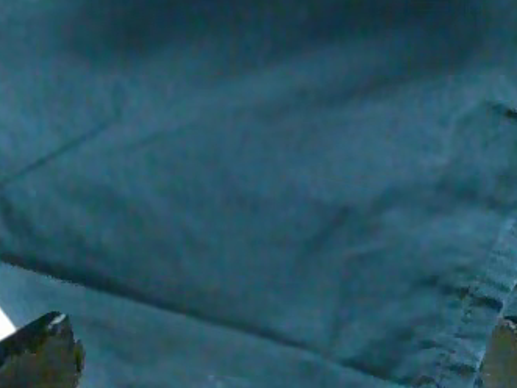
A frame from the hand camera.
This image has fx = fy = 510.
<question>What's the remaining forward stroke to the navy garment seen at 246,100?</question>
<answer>Approximately 144 millimeters</answer>
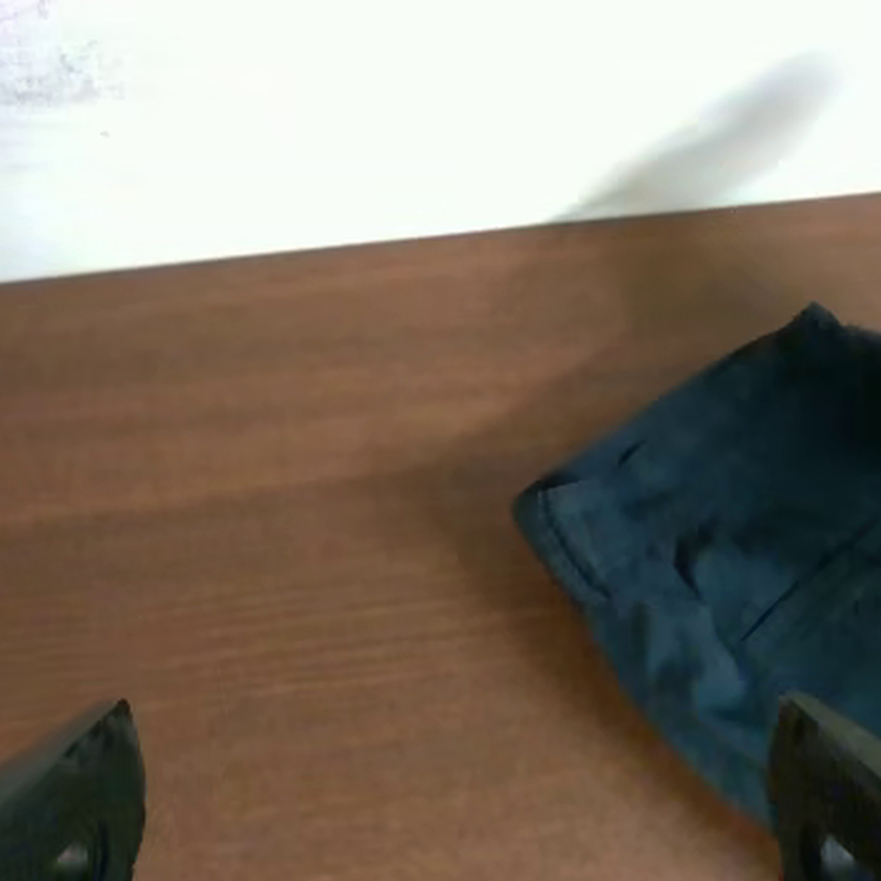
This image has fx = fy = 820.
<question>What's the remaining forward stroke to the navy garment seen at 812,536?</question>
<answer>Approximately 256 millimeters</answer>
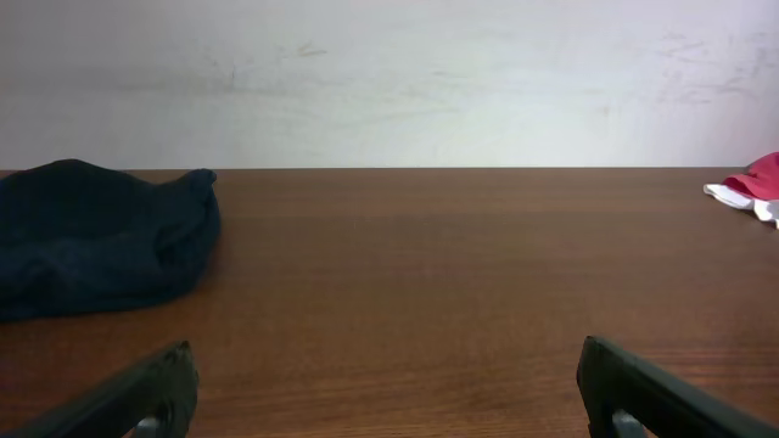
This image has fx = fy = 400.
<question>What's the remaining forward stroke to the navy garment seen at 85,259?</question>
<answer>Approximately 187 millimeters</answer>
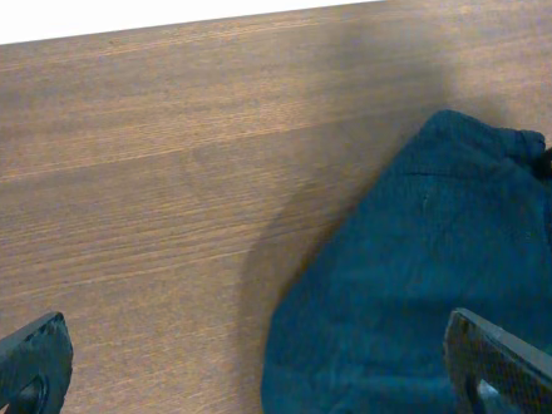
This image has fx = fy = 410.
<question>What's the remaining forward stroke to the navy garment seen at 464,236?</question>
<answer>Approximately 217 millimeters</answer>
